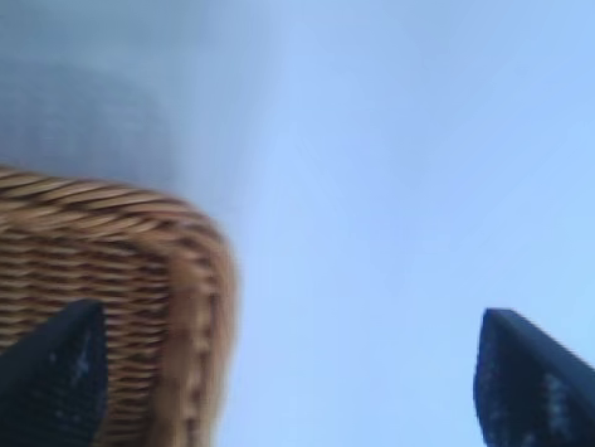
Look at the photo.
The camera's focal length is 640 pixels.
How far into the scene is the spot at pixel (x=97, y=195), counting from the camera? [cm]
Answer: Somewhere near 21.6 centimetres.
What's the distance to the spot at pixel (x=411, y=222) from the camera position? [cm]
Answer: Looks like 31.1 centimetres.
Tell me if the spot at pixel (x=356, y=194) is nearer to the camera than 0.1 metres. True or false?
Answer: false
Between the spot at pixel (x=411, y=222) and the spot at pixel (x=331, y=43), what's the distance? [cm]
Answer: About 9.3 centimetres apart.
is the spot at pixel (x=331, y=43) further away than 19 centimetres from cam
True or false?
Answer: true
